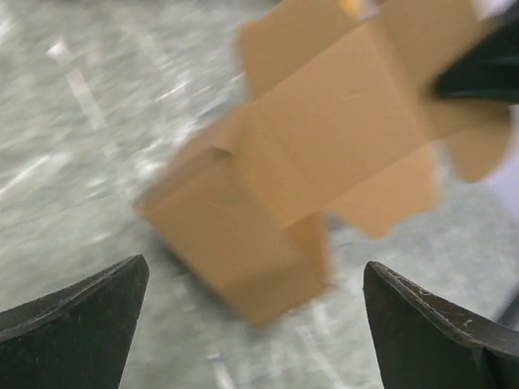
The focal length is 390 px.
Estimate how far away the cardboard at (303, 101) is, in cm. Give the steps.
Physical size ≈ 18.7 cm
Opposite edges: (247, 23), (392, 226)
Size in the image = √((392 - 247)² + (226 - 23)²) = 249 px
Distance = focal length × physical size / size in the image = 390 × 18.7 / 249 = 29.3 cm
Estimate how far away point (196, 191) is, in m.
0.20
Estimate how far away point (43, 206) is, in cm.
25.5
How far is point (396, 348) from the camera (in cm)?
11.1
